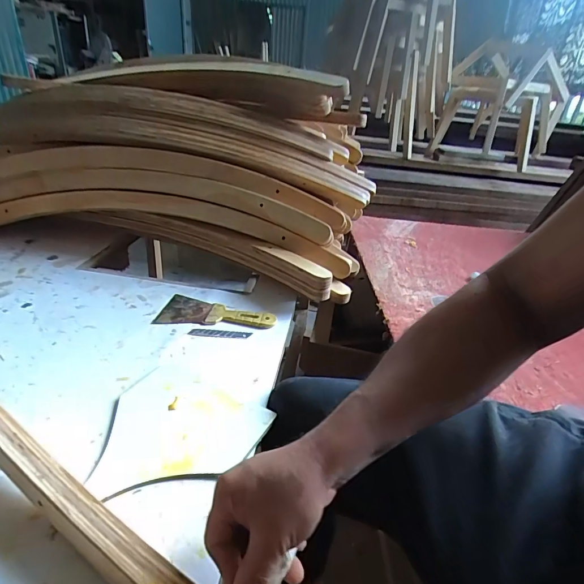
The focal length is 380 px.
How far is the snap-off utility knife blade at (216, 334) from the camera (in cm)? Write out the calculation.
Edges: (189, 331), (250, 336)
Actual size across the view ≈ 10.1 cm
Size in the image = √((250 − 189)² + (336 − 331)²) = 61 px
Depth = focal length × actual size / size in the image = 380 × 10.1 / 61 = 62.9 cm
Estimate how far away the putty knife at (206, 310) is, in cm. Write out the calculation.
Edges: (157, 314), (276, 320)
Actual size across the view ≈ 20.9 cm
Size in the image = √((276 − 157)² + (320 − 314)²) = 119 px
Depth = focal length × actual size / size in the image = 380 × 20.9 / 119 = 66.7 cm
